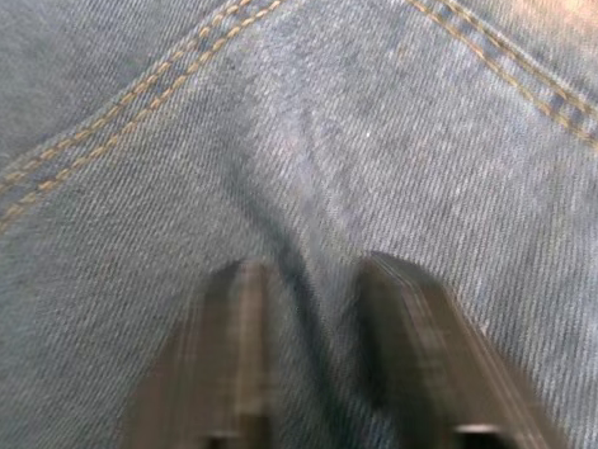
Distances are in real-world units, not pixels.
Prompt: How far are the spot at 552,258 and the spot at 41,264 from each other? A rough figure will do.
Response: Straight line: 0.10 metres.

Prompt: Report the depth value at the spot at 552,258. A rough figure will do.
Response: 0.10 metres or so.

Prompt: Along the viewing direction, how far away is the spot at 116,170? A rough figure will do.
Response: It's 0.10 metres away.

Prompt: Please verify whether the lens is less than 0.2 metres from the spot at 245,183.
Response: yep

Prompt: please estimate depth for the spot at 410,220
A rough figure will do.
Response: Somewhere near 0.11 metres.

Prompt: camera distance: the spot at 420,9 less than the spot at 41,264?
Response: nope

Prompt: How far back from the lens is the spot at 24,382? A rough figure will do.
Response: Somewhere near 0.09 metres.

